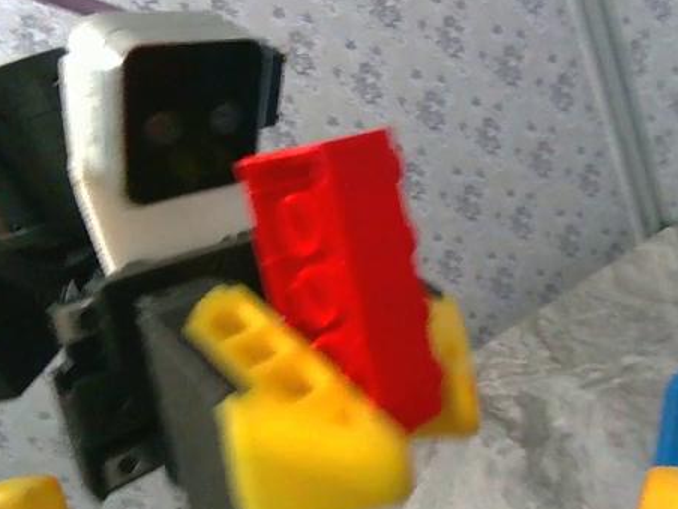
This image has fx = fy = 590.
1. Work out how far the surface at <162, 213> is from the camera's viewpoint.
16.2 cm, roughly.
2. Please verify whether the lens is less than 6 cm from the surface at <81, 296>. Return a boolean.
False
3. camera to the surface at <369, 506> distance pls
It's 11.6 cm away.
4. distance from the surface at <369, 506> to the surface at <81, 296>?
Around 9.3 cm.
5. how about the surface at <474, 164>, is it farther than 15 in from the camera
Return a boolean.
True
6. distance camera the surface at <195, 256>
Roughly 16.1 cm from the viewpoint.
